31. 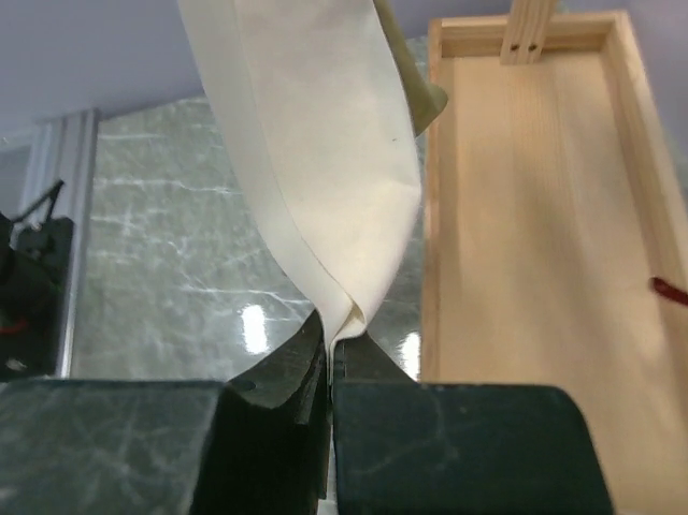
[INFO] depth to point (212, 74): 11.9 cm
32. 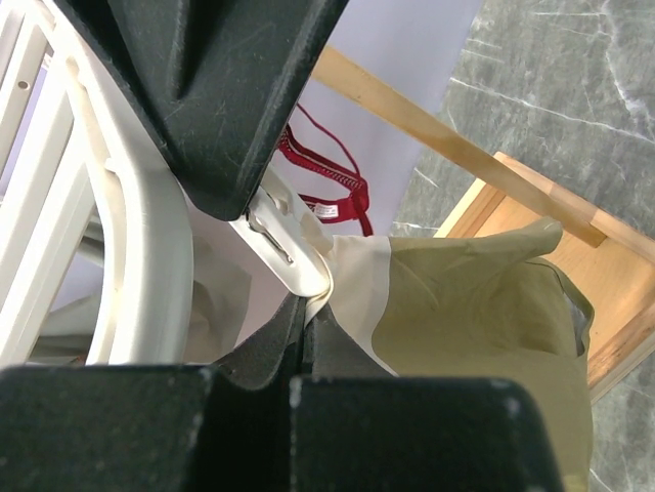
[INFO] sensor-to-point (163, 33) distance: 7.8 cm
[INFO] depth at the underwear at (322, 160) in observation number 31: 12.7 cm
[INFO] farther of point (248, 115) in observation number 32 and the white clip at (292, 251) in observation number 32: the white clip at (292, 251) in observation number 32
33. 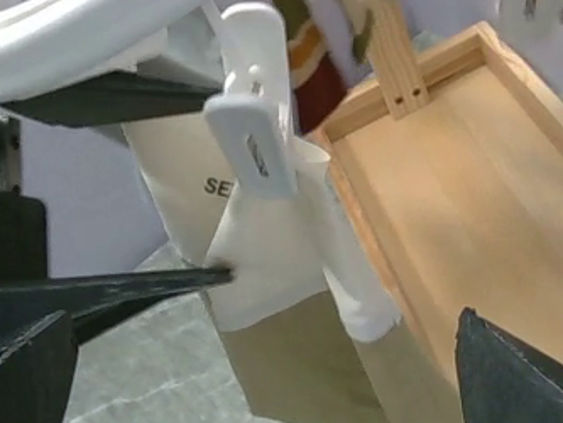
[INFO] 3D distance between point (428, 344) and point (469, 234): 12.5 cm
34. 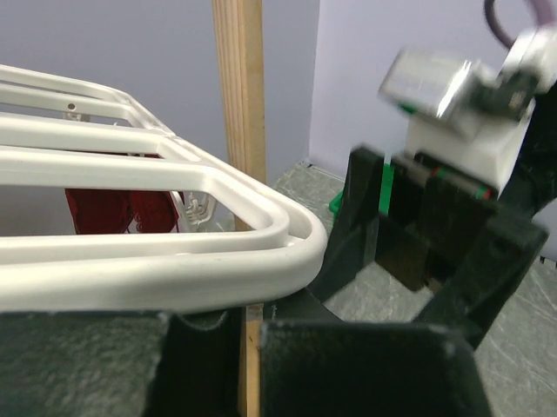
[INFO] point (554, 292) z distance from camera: 65.5 cm
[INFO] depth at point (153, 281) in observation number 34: 7.3 cm
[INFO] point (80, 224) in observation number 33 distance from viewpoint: 78.7 cm
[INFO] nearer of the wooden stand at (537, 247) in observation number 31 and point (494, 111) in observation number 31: the wooden stand at (537, 247) in observation number 31
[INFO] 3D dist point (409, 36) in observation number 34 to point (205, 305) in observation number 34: 79.3 cm
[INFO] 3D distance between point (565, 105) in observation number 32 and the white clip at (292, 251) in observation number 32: 49.0 cm
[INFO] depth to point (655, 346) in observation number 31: 37.4 cm
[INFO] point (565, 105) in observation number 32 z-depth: 47.3 cm
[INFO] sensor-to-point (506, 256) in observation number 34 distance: 15.1 cm
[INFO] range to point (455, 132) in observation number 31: 51.4 cm
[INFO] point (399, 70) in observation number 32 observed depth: 59.3 cm
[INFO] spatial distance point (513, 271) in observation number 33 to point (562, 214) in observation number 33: 7.6 cm
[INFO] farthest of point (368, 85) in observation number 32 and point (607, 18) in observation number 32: point (607, 18) in observation number 32
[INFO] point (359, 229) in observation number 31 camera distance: 12.3 cm
